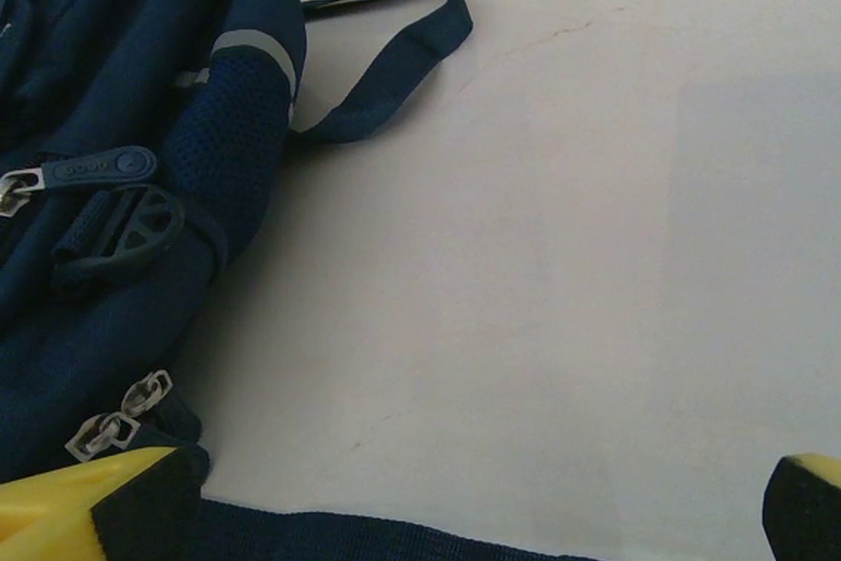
Camera frame vertical offset sign from the gripper's centerline for the bag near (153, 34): up
left/right shift for the bag (centimetres): left: 12
gripper approach distance the bag (centimetres): 16
